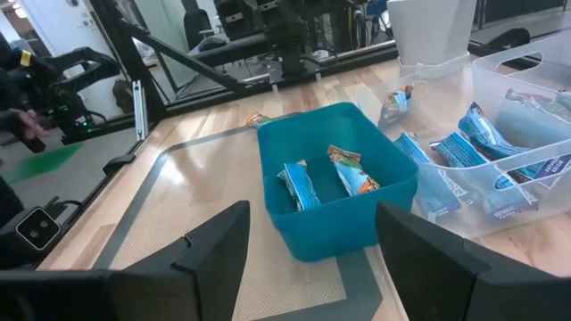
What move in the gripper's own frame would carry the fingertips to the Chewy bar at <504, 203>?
Shift 159 millimetres to the right, 53 millimetres down and 102 millimetres forward.
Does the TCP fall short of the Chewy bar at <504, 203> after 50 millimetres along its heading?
Yes
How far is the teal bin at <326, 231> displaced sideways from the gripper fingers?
My estimate is 22 millimetres to the right.
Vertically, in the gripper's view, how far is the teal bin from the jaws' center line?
80 millimetres down in the tool frame.
